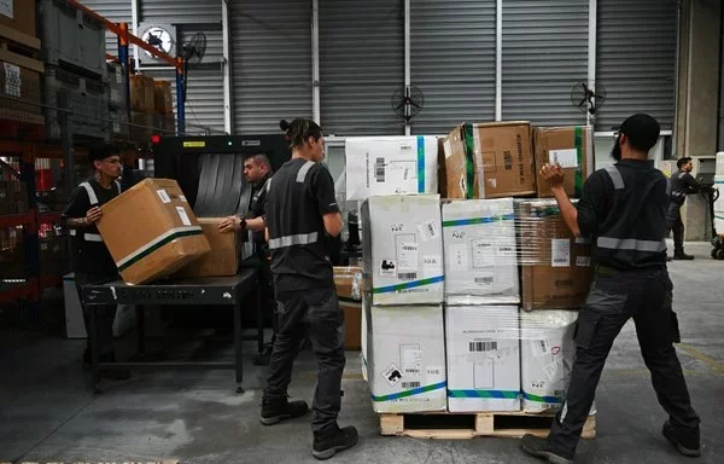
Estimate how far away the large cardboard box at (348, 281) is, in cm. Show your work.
Opposite edges: (348, 266), (348, 299)
Actual size ≈ 29.4 cm
Size in pixels = 299 - 266 = 33 px
Focal length ≈ 570 px
Depth = focal length × actual size / size in pixels = 570 × 29.4 / 33 = 507.8 cm
